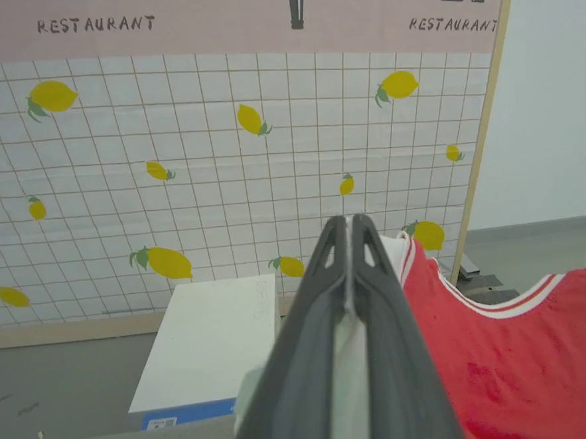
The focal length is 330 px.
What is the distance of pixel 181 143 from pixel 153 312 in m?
0.421

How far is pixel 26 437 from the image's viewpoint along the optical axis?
0.651 m

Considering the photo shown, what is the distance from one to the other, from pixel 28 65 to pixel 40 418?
64.8 centimetres

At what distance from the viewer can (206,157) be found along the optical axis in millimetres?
624

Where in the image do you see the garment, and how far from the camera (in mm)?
[580, 347], 217 mm

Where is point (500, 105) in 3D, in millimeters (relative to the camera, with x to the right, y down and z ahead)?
(555, -307, 783)

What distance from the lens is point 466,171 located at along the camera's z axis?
668 mm

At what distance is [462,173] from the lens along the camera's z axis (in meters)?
0.670

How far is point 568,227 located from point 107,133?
1384 millimetres

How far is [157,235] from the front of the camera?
27.68 inches

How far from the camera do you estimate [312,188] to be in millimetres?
670

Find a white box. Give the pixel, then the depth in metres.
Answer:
[206, 347], 0.625 metres

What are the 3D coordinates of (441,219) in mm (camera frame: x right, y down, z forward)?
(351, 1, 727)

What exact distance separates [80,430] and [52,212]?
1.342ft

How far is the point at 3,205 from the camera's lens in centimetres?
64.7

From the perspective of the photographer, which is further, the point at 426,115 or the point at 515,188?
the point at 515,188

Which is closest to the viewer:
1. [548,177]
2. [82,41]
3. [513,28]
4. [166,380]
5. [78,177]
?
[82,41]

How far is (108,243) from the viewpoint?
70.4 centimetres

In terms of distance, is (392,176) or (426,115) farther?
(392,176)

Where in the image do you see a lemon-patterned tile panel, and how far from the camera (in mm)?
(214,174), 641 mm
